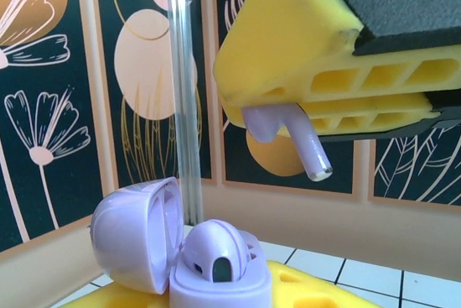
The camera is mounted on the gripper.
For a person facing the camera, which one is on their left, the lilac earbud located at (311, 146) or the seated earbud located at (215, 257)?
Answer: the lilac earbud
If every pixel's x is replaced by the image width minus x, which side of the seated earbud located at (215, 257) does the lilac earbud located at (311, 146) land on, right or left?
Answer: left
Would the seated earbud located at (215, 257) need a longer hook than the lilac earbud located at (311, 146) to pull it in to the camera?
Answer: no
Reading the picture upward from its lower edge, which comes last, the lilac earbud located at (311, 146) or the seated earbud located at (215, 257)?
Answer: the lilac earbud
